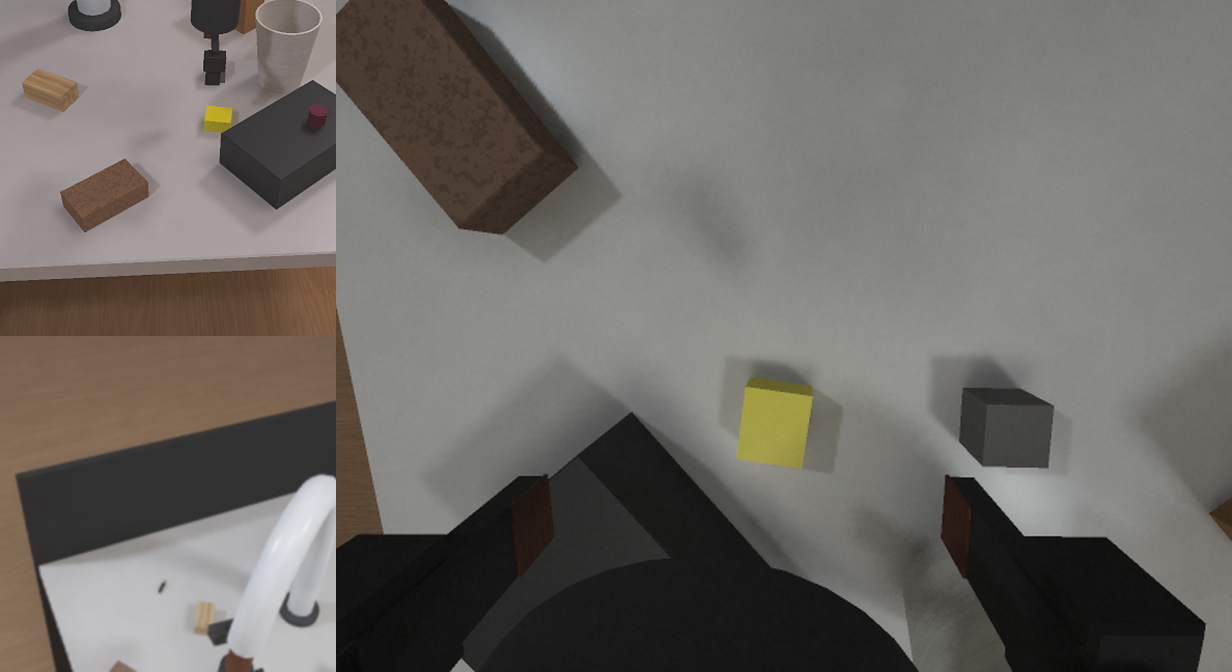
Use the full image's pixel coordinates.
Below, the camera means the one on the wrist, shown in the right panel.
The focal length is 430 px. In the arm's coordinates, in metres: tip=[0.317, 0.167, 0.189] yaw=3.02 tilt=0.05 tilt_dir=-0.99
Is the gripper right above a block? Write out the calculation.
Block: pixel (774, 421)
Going straight down, the gripper lands at: (772, 400)
Gap right in the image ≈ 0.001 m
Gap up in the image ≈ -0.010 m
Image right, in the arm's axes = (cos(yaw), sin(yaw)) = (cos(3.02), sin(3.02)) = (-0.993, 0.121)
Image up, in the arm's axes = (-sin(yaw), cos(yaw)) = (-0.121, -0.993)
Move = gap right * image right + gap up * image up = 0.001 * (-0.993, 0.121) + (-0.010) * (-0.121, -0.993) = (0.000, 0.010) m
Target = tip + move = (0.317, 0.167) + (0.000, 0.010) = (0.317, 0.177) m
Length of the move = sqrt(0.000^2 + 0.010^2) = 0.010 m
Lined up (within 0.02 m)? 0.010 < 0.02, so yes
